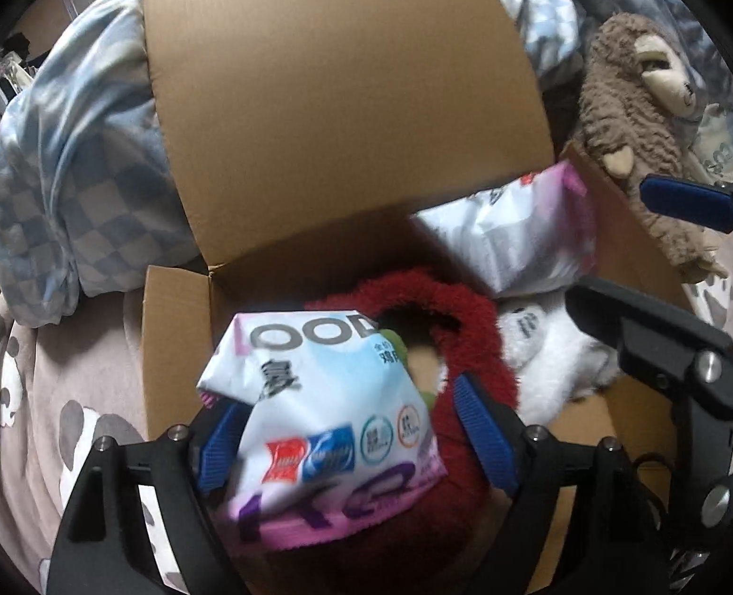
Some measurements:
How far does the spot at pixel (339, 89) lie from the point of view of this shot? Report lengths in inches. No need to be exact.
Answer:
4
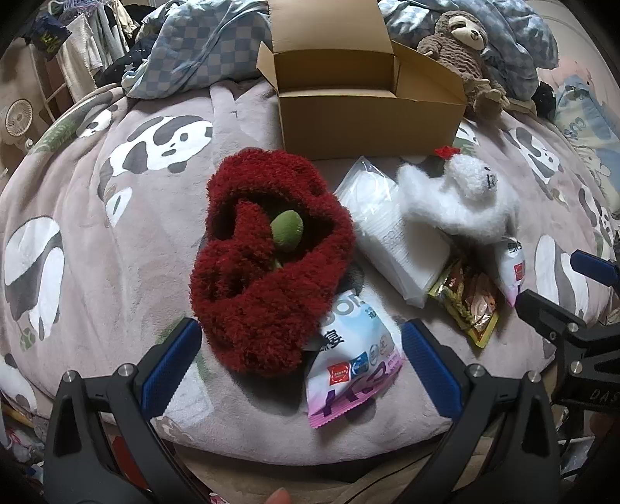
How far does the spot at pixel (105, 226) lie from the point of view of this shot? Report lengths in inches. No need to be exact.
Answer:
9
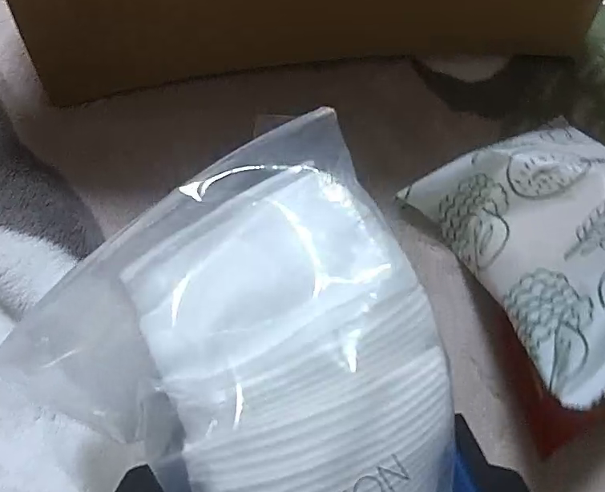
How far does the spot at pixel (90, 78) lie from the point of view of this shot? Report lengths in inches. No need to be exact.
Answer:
6
